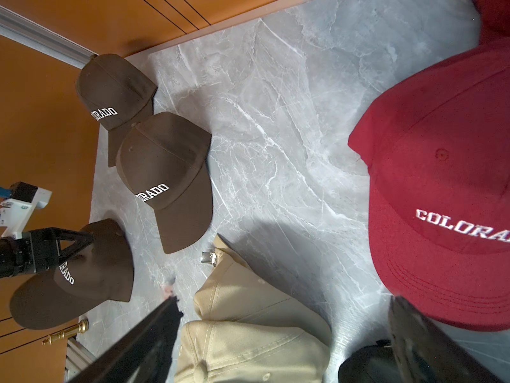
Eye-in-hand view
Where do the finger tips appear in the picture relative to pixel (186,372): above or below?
Above
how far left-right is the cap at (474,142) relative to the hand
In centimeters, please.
12.4 centimeters right
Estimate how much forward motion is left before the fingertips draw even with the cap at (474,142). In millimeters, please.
Approx. 77 millimeters
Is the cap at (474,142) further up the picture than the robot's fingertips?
Yes
